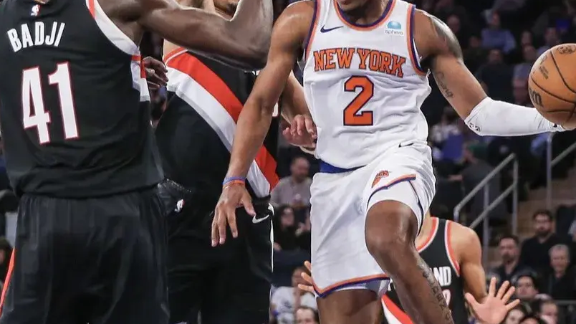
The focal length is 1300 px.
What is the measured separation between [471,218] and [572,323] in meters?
3.61

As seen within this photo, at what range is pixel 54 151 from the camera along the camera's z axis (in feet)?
15.9

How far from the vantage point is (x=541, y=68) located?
607cm

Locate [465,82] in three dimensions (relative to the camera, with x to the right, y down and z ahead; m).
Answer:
(0.86, -0.38, 6.32)

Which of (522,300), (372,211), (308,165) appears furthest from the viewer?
(308,165)

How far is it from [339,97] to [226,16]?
0.71 m

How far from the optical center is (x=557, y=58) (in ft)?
19.9

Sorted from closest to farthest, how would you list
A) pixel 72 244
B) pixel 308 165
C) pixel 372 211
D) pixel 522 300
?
pixel 72 244 < pixel 372 211 < pixel 522 300 < pixel 308 165

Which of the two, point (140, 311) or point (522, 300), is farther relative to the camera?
point (522, 300)

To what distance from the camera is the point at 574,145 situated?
1778cm

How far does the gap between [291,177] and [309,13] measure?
414 inches

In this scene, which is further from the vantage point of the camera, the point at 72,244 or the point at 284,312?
the point at 284,312

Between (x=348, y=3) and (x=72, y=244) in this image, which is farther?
(x=348, y=3)

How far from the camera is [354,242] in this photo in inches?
250

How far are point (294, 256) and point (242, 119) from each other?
9613 millimetres

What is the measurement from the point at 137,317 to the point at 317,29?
2.24 m

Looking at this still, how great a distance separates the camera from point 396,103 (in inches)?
253

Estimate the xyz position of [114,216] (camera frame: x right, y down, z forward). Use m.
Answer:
(-0.64, 0.20, 4.80)

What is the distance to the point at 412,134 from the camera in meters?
6.41

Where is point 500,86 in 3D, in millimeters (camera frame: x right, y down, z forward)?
(2931, -1043, 17953)

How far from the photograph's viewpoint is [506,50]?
1941cm

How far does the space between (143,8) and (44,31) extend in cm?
39

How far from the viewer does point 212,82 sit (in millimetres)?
6281
